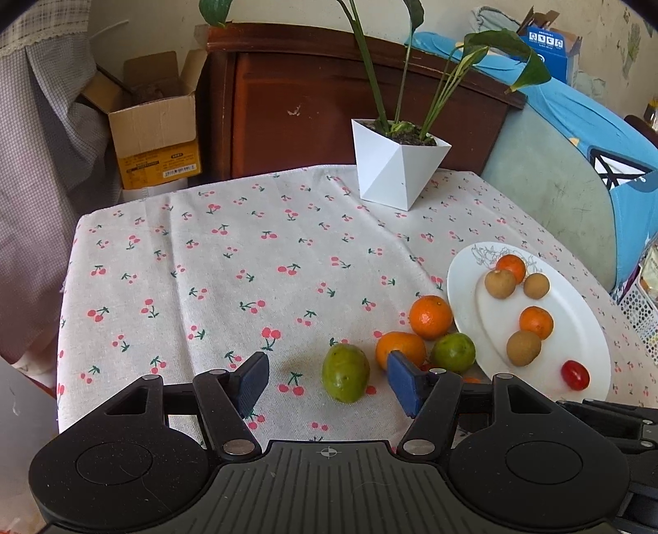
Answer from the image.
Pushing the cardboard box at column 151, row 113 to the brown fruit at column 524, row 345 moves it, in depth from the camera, closer
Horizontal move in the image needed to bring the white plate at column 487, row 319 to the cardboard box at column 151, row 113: left.
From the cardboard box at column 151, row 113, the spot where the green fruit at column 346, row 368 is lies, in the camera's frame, 24.2 centimeters right, 26.8 centimeters down and 14.6 centimeters back.
